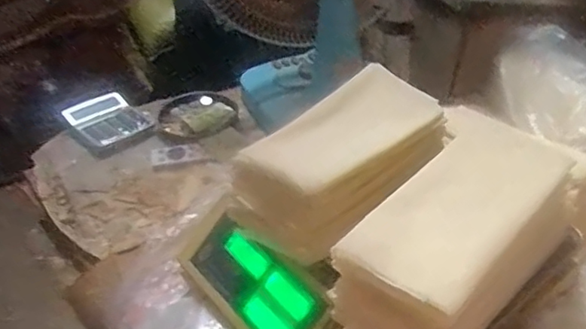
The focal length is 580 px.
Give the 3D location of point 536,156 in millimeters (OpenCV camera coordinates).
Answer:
(250, -8, 579)

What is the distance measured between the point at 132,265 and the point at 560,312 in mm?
519

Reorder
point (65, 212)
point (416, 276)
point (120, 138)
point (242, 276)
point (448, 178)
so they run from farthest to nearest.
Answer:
1. point (120, 138)
2. point (65, 212)
3. point (242, 276)
4. point (448, 178)
5. point (416, 276)

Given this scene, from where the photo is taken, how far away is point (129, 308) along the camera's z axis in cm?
71.1

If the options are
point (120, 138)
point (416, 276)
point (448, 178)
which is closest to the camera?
point (416, 276)

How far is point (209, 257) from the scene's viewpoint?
685mm

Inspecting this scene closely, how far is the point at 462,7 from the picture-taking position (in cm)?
98.1

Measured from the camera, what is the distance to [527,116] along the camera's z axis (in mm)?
844

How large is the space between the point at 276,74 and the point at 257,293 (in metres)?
0.547

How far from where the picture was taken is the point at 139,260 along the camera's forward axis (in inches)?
30.20

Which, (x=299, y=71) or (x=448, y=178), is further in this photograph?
(x=299, y=71)

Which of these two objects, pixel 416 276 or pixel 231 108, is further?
pixel 231 108

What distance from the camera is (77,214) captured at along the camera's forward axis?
2.857ft

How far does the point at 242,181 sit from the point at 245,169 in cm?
1.3

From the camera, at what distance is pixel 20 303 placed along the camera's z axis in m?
1.389

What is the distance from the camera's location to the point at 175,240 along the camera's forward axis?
75.0 centimetres

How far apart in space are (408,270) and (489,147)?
213mm

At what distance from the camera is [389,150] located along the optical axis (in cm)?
62.6

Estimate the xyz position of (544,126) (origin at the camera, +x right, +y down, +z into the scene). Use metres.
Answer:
(0.366, -0.055, 0.822)

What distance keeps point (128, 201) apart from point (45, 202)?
0.133 m

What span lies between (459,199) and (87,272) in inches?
20.29

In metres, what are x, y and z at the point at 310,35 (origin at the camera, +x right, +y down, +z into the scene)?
(0.031, -0.226, 1.013)

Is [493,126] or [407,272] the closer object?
[407,272]
